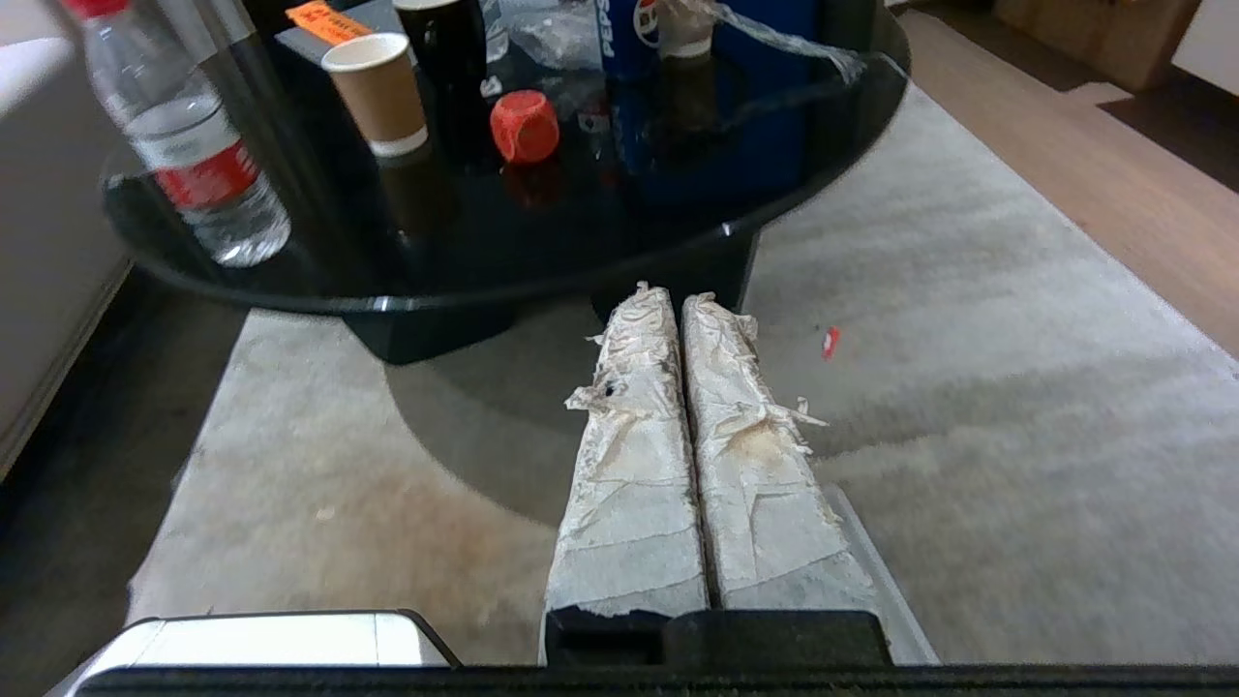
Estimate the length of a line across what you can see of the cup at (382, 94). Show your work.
Real span ≈ 6.8 cm
Endpoints: (345, 103), (416, 88)
Span in pixels = √((416 - 345)² + (103 - 88)²) = 73 px
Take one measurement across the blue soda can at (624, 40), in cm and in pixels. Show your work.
Real span ≈ 6.3 cm
Endpoints: (600, 40), (658, 40)
Span in pixels = 658 - 600 = 58 px
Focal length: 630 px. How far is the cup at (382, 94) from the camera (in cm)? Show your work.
Depth = focal length × real span / span in pixels = 630 × 6.8 / 73 = 58.7 cm
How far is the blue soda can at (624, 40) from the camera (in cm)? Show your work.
Depth = focal length × real span / span in pixels = 630 × 6.3 / 58 = 68.4 cm
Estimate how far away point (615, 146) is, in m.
0.602
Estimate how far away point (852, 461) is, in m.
0.813
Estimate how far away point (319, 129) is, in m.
0.701
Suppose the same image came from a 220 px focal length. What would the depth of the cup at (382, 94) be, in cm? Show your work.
Depth = focal length × real span / span in pixels = 220 × 6.8 / 73 = 20.5 cm
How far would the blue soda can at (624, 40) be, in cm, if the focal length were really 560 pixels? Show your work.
Depth = focal length × real span / span in pixels = 560 × 6.3 / 58 = 60.8 cm
